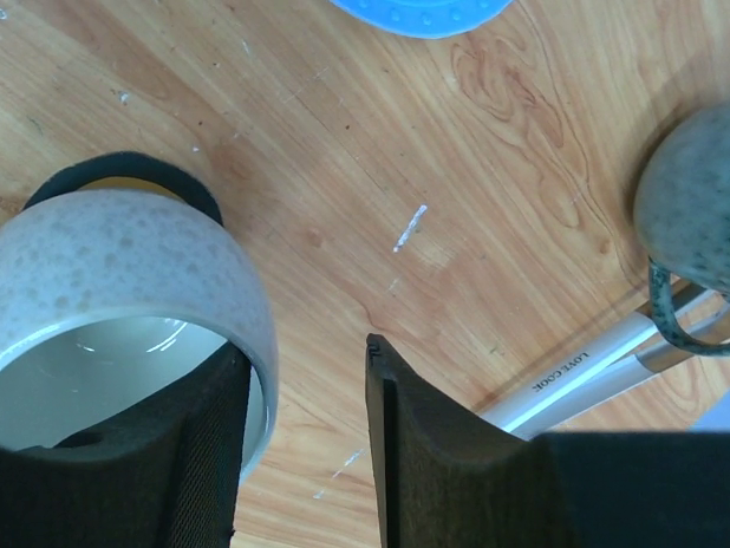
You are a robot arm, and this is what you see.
Q: If this photo were mirrored horizontally, on which side of the gripper would the white mug appear, right or left?
A: right
Q: Would the yellow black-ringed coaster @ column 128, row 165 mostly fit inside a crop of the image's right half?
A: no
